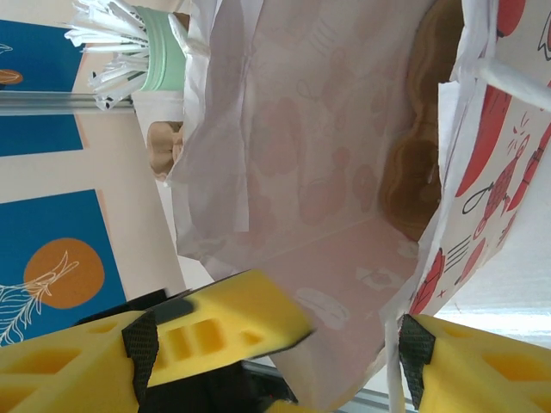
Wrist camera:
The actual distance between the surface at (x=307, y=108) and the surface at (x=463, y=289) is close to 25.2 centimeters.
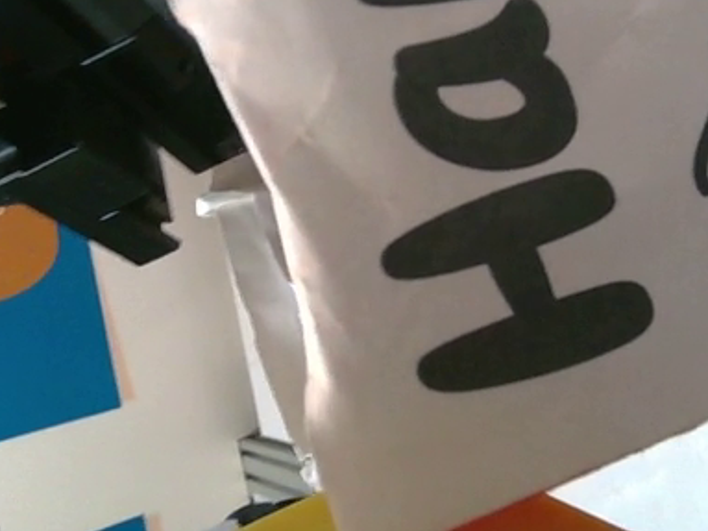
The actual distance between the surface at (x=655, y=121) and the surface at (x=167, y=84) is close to 10.0 centimeters.
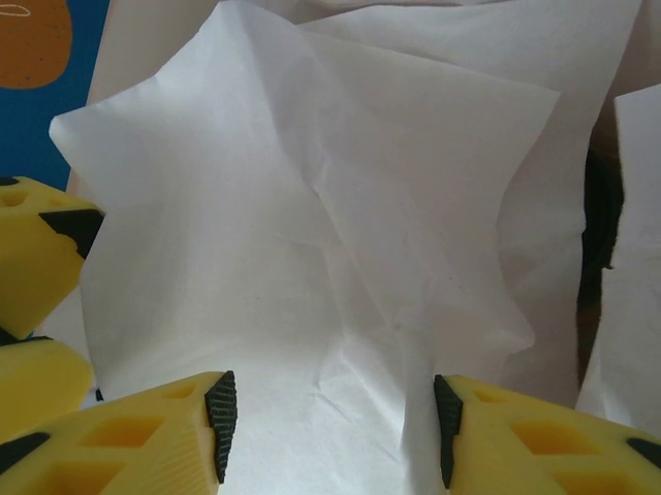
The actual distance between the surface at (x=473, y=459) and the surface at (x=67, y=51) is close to 65.4 centimeters.
